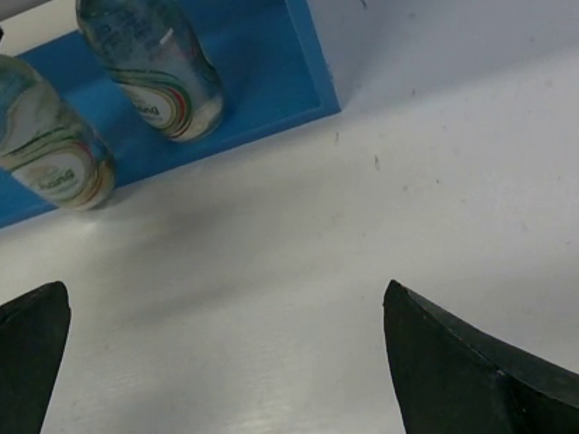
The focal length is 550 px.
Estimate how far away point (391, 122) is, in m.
0.386
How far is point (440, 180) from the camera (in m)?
0.354
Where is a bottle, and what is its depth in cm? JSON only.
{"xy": [134, 23], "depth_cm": 32.8}
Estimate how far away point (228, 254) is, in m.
0.385
